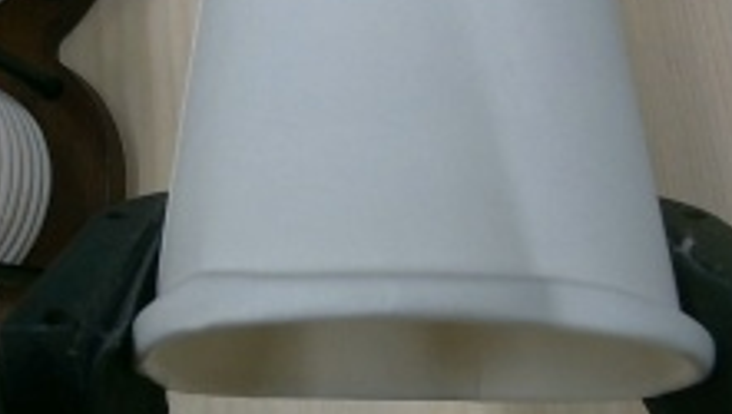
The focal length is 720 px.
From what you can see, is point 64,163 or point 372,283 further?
point 64,163

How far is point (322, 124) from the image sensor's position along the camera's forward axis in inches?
2.46

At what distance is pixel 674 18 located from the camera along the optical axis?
0.21m

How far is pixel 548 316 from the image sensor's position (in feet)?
0.18

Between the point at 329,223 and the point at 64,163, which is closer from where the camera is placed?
the point at 329,223

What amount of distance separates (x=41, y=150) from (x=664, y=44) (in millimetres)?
193

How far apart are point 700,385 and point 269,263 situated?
0.152ft

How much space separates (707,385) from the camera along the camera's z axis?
0.241 ft

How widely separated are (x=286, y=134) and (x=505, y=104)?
0.063 ft

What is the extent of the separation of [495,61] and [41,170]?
0.20 m

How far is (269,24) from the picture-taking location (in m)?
0.07

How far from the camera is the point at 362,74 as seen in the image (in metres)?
0.06

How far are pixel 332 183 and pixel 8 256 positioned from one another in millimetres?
190

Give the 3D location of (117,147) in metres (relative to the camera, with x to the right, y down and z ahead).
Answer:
(-0.083, -0.020, 0.235)

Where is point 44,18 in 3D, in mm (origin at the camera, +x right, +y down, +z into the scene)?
(-111, -65, 242)

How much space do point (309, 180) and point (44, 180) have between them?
0.626 ft

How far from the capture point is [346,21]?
0.214 feet

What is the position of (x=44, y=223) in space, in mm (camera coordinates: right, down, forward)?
(-103, 5, 225)

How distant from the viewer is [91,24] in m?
0.25

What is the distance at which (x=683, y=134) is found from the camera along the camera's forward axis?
203mm
